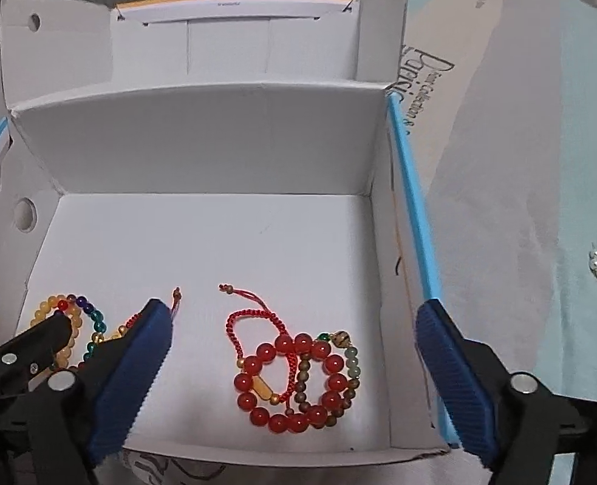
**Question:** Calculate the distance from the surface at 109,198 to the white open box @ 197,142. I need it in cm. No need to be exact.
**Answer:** The distance of the surface at 109,198 from the white open box @ 197,142 is about 13 centimetres.

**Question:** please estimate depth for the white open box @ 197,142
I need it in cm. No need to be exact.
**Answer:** The distance between the lens and the white open box @ 197,142 is 29 centimetres.

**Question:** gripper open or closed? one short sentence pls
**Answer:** The gripper is open.

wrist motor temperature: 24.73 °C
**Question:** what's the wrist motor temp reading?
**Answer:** 24.73 °C

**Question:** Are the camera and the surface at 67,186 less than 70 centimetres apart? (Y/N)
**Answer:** Y

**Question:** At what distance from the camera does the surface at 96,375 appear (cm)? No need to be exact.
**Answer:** By my estimate, the surface at 96,375 is 7 centimetres from the camera.

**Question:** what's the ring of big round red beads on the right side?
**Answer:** a beaded bracelet

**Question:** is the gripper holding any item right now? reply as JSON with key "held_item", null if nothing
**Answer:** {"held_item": null}

